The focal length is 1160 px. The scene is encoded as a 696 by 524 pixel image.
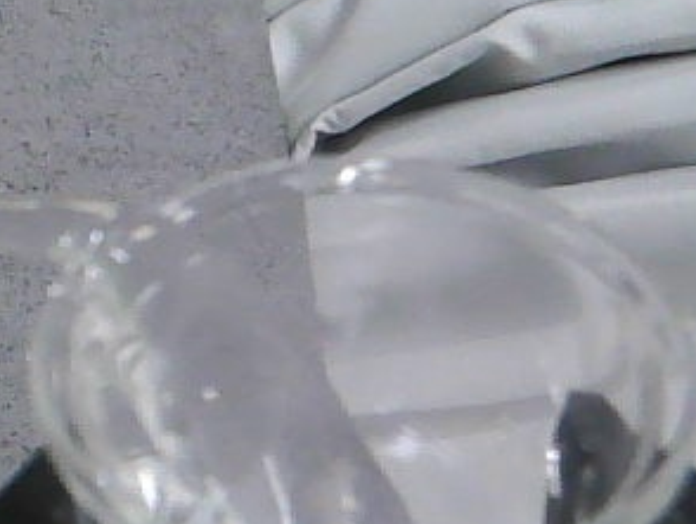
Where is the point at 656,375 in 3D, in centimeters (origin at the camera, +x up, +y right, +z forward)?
(-1.2, 3.2, 12.2)

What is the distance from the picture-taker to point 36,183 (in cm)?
42.4

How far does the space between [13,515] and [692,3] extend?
0.472 metres

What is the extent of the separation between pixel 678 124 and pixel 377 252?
17.49 inches

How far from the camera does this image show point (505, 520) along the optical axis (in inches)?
4.98

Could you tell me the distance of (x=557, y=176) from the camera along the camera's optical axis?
565mm

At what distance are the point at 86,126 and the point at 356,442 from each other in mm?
356

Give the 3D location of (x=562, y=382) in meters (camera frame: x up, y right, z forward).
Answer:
(-0.012, 0.022, 0.122)

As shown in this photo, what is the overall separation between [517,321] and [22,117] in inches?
13.35

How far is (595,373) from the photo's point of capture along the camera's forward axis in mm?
120

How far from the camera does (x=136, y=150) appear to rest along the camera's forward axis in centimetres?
48.5

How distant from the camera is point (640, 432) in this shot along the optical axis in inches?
4.14

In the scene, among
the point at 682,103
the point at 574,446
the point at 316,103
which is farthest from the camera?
the point at 316,103

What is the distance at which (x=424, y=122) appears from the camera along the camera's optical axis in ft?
1.902

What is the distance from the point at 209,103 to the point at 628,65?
198 millimetres

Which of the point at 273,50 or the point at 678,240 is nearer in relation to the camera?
the point at 678,240

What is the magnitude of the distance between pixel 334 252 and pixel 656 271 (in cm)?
47.5

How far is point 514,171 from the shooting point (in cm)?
56.7

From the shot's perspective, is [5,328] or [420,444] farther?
[5,328]

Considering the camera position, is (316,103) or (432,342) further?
(316,103)

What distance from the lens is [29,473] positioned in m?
0.098

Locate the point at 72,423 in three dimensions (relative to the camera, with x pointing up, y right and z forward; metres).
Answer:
(-0.013, -0.023, 0.100)

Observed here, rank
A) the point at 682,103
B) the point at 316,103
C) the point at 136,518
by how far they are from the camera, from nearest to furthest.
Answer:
the point at 136,518, the point at 682,103, the point at 316,103
